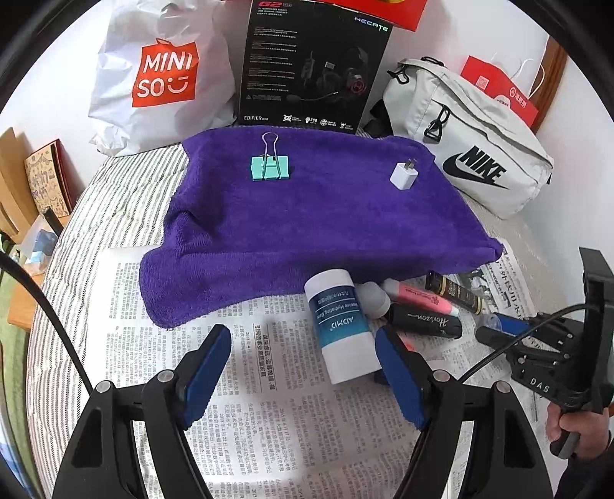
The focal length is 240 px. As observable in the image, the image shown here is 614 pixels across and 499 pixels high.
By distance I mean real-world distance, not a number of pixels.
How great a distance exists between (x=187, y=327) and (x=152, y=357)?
37mm

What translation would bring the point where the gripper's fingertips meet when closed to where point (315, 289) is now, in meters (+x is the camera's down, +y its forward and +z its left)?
(-0.020, 0.031, -0.008)

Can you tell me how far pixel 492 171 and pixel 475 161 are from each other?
41mm

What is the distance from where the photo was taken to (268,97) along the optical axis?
299 mm

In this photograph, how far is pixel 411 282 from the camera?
8.41 inches

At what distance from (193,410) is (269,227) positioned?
174mm

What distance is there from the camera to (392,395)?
5.89 inches

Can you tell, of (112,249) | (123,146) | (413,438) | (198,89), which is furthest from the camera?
(123,146)

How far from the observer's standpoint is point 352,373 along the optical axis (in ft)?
0.427

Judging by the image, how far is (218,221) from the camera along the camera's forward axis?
205mm

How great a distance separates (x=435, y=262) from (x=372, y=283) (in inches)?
3.05

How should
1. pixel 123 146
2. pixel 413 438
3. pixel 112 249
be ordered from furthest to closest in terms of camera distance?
pixel 123 146 → pixel 112 249 → pixel 413 438

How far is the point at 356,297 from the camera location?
0.161 metres

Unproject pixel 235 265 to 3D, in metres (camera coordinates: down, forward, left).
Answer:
(-0.001, 0.153, 0.045)

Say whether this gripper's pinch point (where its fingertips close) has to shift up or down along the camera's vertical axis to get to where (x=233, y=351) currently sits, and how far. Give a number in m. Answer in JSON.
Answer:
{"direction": "down", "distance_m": 0.024}

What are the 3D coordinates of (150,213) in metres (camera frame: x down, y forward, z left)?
(-0.057, 0.208, 0.163)

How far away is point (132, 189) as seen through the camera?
0.224 metres

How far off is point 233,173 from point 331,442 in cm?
27.1

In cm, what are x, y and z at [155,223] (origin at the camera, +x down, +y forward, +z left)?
(-4.4, 20.3, 15.1)

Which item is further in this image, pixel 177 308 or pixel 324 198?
pixel 324 198

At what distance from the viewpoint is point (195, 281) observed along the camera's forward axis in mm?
147

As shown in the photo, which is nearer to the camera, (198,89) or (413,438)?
(413,438)

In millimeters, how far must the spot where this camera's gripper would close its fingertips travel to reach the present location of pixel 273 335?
44

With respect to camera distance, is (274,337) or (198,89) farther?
(198,89)

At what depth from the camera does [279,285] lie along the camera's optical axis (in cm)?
17.6

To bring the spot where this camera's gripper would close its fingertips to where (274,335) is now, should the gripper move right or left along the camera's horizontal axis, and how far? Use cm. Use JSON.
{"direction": "left", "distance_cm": 2.1}

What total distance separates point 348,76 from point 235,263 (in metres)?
0.344
